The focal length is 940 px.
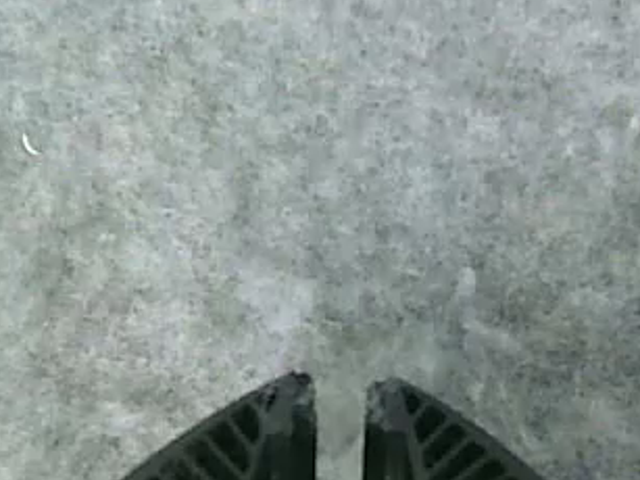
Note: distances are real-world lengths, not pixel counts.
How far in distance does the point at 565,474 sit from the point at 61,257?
0.083 metres

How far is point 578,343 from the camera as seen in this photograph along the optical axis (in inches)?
5.34

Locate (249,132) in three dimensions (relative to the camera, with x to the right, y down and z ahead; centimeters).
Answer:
(-1.1, -1.7, 14.8)

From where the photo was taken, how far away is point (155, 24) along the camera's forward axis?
0.500 ft

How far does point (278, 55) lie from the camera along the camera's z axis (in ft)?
0.488

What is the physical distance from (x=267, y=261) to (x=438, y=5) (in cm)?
4.8

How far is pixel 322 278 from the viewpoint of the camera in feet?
0.467

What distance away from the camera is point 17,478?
0.473 feet

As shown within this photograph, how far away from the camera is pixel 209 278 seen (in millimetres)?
145

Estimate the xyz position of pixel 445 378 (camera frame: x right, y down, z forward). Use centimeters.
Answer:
(1.8, 2.1, 13.8)

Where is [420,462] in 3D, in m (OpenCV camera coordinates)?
(0.012, 0.027, 0.112)

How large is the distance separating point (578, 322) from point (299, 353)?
4.2cm

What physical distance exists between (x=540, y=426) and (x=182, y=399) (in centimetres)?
5.3

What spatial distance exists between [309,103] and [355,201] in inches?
0.68

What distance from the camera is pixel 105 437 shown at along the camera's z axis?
0.470ft

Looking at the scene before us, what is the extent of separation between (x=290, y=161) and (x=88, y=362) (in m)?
0.043

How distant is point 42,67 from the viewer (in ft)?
0.505

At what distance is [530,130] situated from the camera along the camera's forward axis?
14.1 cm
